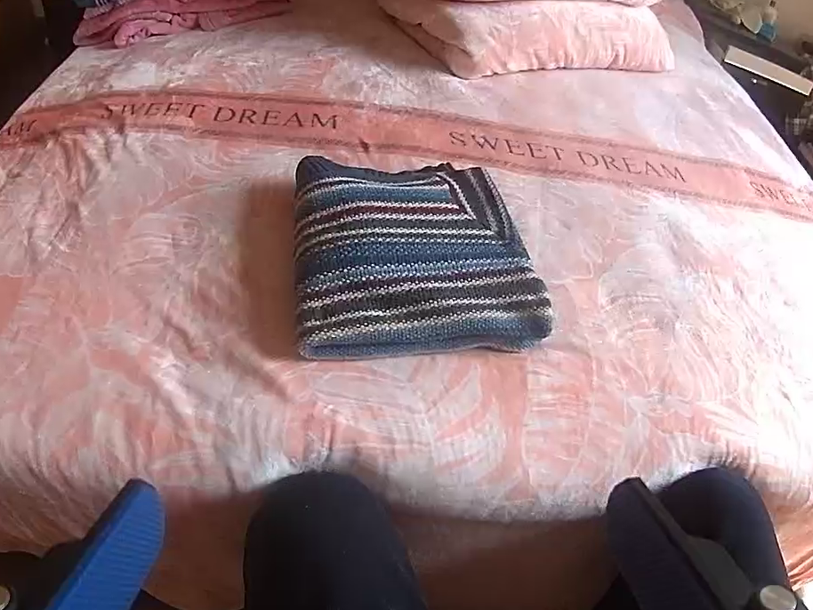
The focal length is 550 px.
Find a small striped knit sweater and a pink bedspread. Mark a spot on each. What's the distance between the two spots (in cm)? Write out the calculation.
Small striped knit sweater: pixel (414, 260), depth ≈ 56.8 cm
Pink bedspread: pixel (87, 320), depth ≈ 61.1 cm
Gap in the image plane ≈ 40.3 cm
Depth gap = 61.1 - 56.8 = 4.3 cm
Total distance = sqrt(gap in the image plane^2 + depth gap^2) = sqrt(40.3^2 + 4.3^2) = 40.5 cm
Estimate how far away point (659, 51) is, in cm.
108.0
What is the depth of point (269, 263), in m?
0.676
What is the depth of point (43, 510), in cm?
56.5
